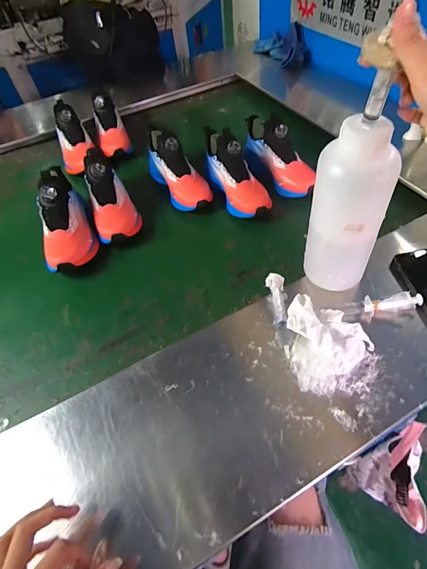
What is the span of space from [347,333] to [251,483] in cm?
20.6

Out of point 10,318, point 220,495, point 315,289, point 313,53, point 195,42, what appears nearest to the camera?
point 220,495

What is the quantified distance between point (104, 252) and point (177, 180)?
213mm

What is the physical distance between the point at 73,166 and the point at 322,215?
65.1 centimetres

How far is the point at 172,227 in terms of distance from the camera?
0.693 m

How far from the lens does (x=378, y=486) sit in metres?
0.829

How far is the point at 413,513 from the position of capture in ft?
2.552

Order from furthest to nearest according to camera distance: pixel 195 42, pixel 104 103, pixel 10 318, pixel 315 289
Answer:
pixel 195 42 → pixel 104 103 → pixel 10 318 → pixel 315 289

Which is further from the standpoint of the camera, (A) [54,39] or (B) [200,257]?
(A) [54,39]

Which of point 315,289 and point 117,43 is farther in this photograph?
point 117,43

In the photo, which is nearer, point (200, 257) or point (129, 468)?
point (129, 468)

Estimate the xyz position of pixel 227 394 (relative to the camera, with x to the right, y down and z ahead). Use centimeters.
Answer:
(1.9, 14.2, 43.8)

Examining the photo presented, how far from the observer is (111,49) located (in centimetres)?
109.8

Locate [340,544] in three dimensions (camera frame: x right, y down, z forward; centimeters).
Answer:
(15.7, 32.0, 41.6)

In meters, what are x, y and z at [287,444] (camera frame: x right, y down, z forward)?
(0.088, 0.188, 0.395)

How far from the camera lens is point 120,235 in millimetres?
651

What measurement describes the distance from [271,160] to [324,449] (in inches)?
21.71

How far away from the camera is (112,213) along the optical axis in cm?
66.0

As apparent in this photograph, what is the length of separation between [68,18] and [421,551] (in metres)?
1.946

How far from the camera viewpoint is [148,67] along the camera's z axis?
124.9 centimetres

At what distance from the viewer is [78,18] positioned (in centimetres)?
109.0

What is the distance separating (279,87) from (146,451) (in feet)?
3.956

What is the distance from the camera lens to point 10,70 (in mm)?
1351
